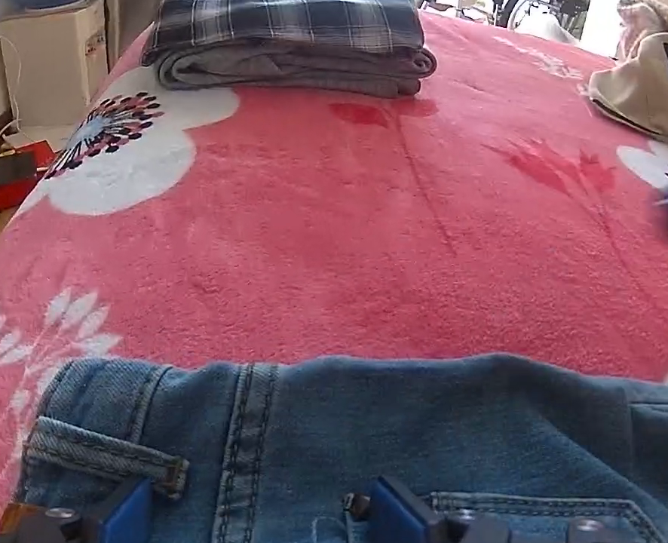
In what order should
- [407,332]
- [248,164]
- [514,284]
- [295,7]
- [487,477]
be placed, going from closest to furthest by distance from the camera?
1. [487,477]
2. [407,332]
3. [514,284]
4. [248,164]
5. [295,7]

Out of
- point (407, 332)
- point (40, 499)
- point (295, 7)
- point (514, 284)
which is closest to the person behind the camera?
point (40, 499)

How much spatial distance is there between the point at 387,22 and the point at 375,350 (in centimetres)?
32.9

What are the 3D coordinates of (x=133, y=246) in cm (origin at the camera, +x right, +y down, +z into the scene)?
(-10.3, -1.4, 27.9)

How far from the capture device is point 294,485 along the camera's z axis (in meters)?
0.157

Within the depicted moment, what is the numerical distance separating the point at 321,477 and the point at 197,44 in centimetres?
38.3

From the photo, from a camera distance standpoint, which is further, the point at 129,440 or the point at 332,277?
the point at 332,277

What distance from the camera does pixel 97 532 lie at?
0.089 metres

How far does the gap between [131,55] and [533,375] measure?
0.525 meters

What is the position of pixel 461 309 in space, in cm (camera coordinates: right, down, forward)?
(6.1, 1.7, 26.5)

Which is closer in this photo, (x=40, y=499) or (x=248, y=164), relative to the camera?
(x=40, y=499)

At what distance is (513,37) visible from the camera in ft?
2.551

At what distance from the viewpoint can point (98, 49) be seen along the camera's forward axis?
1.481 m

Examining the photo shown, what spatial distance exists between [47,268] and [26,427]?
4.18 inches

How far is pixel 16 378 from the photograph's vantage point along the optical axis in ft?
0.678

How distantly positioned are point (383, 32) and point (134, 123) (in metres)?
0.216

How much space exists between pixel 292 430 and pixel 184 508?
4.1 centimetres

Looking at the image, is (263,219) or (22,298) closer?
(22,298)

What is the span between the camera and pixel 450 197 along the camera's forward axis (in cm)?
35.0

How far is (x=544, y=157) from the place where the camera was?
17.29 inches

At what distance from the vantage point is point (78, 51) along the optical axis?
1.360m

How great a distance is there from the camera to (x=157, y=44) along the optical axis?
0.440 meters

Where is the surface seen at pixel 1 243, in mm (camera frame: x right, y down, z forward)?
(-196, -23, 295)
